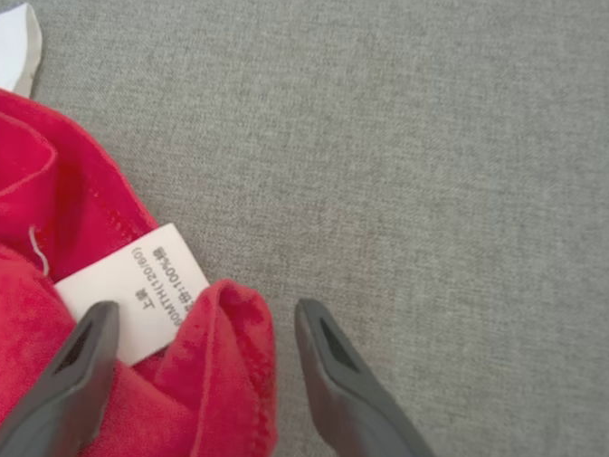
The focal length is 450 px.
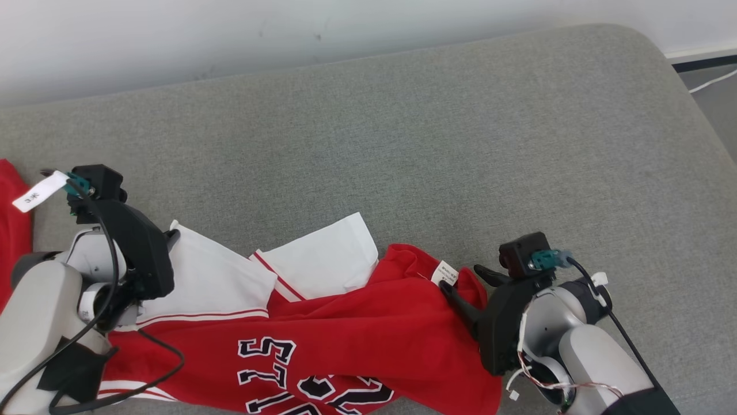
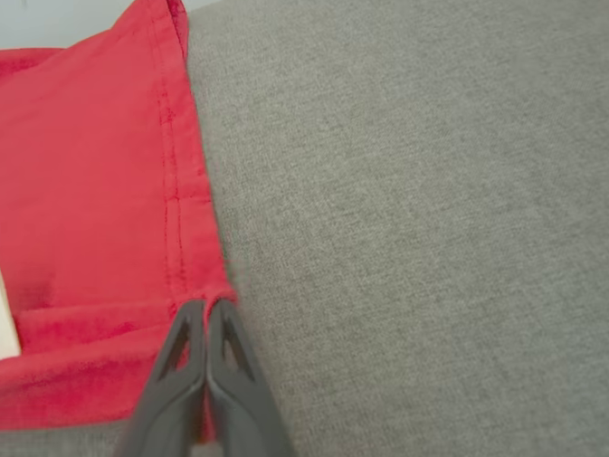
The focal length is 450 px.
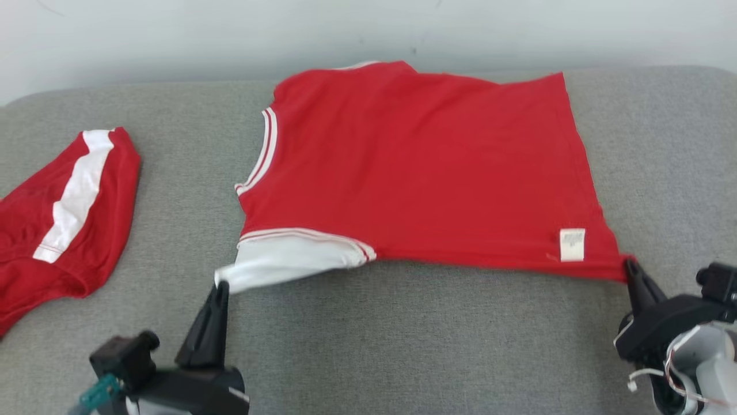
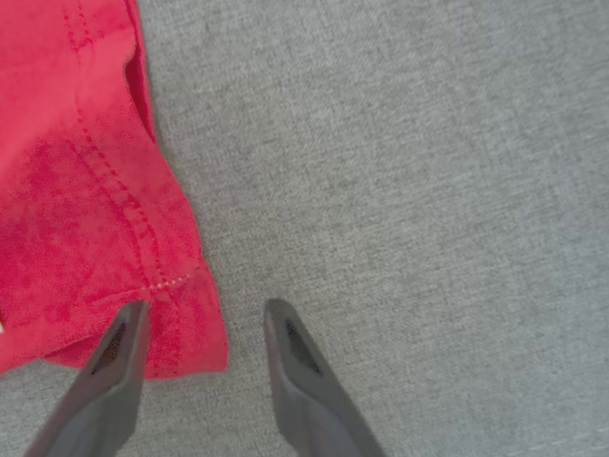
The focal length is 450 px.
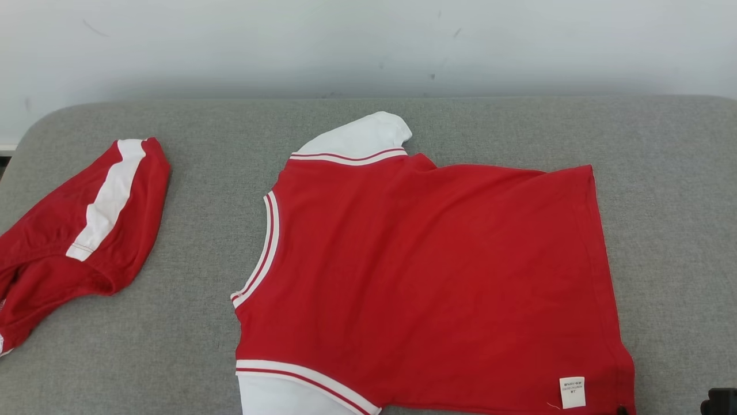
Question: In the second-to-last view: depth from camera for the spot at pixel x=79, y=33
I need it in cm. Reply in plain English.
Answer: The distance from the camera to the spot at pixel x=79, y=33 is 11.5 cm.

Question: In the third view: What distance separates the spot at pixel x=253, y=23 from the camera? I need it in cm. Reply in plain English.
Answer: Measured from the camera, the spot at pixel x=253, y=23 is 26.4 cm away.

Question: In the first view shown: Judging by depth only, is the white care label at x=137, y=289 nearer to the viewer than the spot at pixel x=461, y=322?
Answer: Yes

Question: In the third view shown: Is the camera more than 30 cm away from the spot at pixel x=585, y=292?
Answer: No

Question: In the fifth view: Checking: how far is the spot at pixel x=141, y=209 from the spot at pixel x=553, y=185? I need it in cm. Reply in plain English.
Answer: As the crow flies, the spot at pixel x=141, y=209 to the spot at pixel x=553, y=185 is 10.4 cm.

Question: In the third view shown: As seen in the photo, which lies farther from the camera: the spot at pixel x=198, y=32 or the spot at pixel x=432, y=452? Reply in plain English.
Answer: Between the spot at pixel x=432, y=452 and the spot at pixel x=198, y=32, the one that lies farther from the camera is the spot at pixel x=198, y=32.

